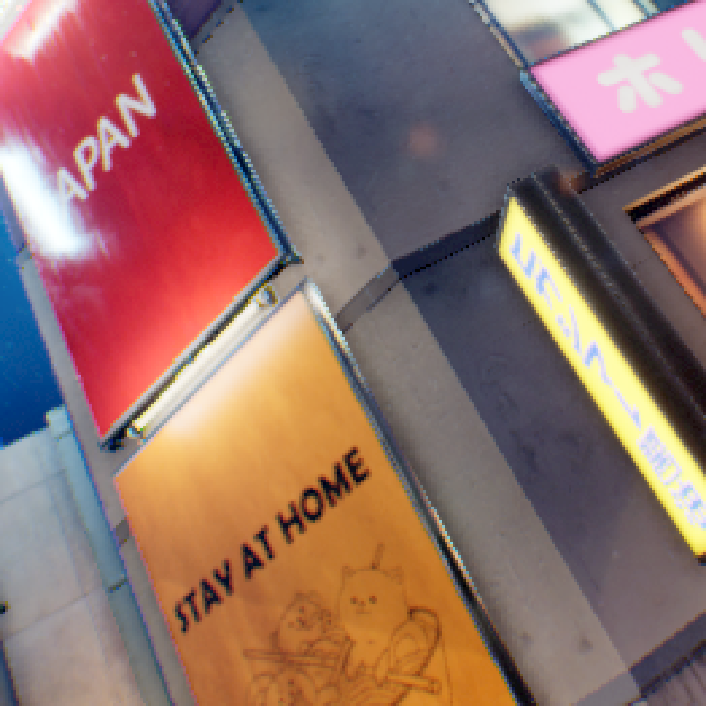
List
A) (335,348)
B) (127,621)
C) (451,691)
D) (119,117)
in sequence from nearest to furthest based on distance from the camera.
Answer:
(451,691) → (335,348) → (119,117) → (127,621)

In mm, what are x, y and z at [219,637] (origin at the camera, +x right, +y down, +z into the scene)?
(-900, 2009, 7344)

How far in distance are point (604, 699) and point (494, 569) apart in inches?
38.5

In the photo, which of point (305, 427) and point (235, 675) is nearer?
point (305, 427)

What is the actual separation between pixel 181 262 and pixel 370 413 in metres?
2.28

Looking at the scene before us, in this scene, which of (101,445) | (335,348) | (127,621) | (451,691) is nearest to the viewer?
(451,691)

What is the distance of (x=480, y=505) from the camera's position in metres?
5.97

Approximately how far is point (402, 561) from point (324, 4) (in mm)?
4545

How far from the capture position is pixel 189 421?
750 cm

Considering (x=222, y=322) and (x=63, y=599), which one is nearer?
(x=222, y=322)

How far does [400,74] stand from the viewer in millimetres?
6957

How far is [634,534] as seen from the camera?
5608mm

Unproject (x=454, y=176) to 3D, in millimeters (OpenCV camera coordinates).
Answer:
(795, -1385, 6584)

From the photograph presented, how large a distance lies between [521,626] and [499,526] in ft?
1.96

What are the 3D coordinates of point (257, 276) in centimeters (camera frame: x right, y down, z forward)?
(-70, -64, 693)

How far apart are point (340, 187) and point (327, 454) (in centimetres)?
195

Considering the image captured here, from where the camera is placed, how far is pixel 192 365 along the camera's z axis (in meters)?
7.56

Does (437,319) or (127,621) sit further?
(127,621)

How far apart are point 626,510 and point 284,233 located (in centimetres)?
319

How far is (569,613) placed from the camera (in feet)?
18.4

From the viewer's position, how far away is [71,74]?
8477 millimetres

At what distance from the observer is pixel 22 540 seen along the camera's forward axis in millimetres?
12144

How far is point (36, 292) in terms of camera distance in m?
9.27
